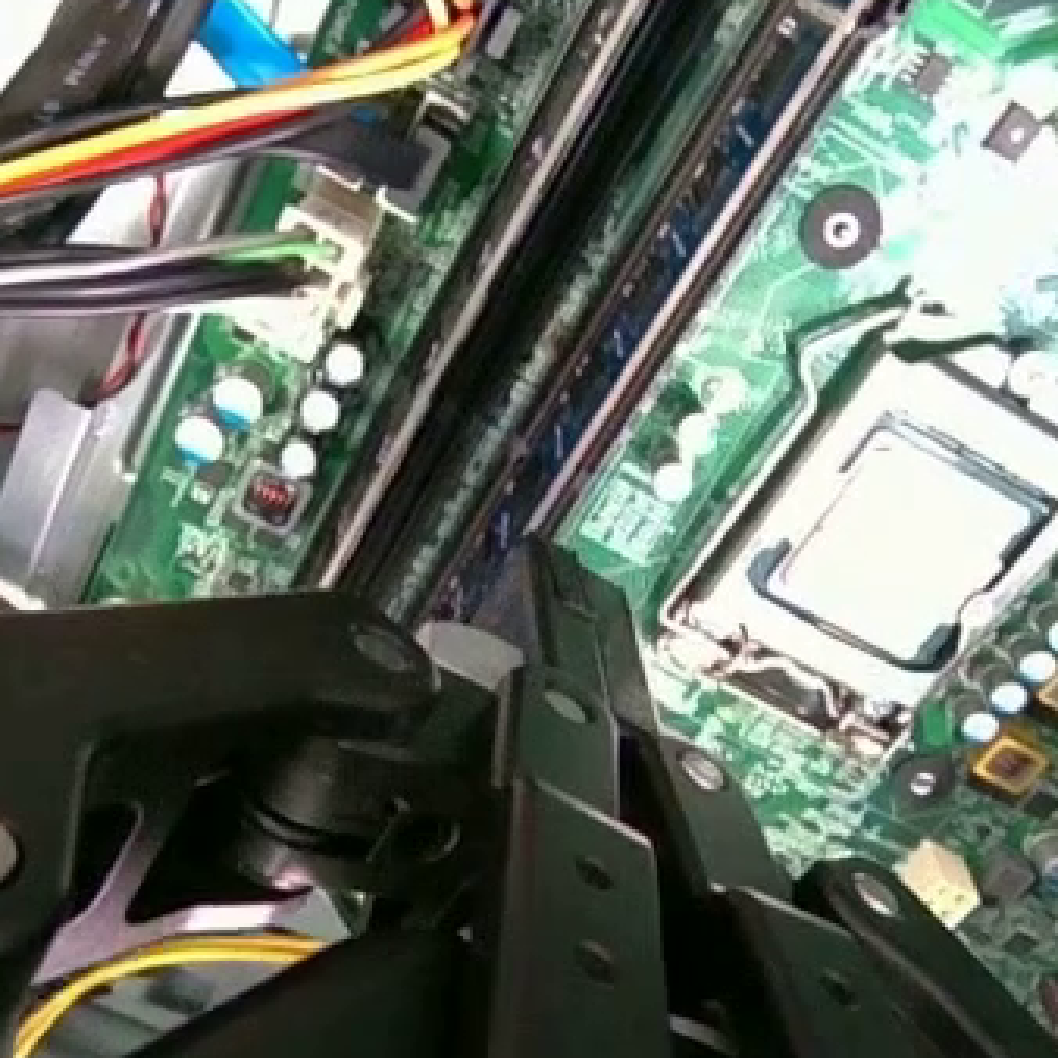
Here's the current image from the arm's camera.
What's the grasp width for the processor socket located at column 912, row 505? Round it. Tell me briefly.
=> Measured across, the processor socket located at column 912, row 505 comes to 7cm.
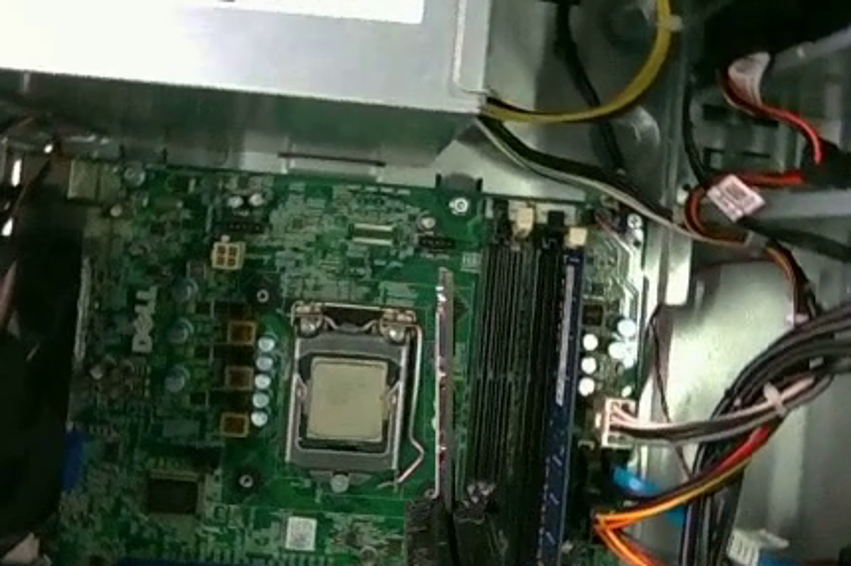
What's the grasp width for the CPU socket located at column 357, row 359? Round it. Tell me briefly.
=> Measured across, the CPU socket located at column 357, row 359 comes to 5cm.
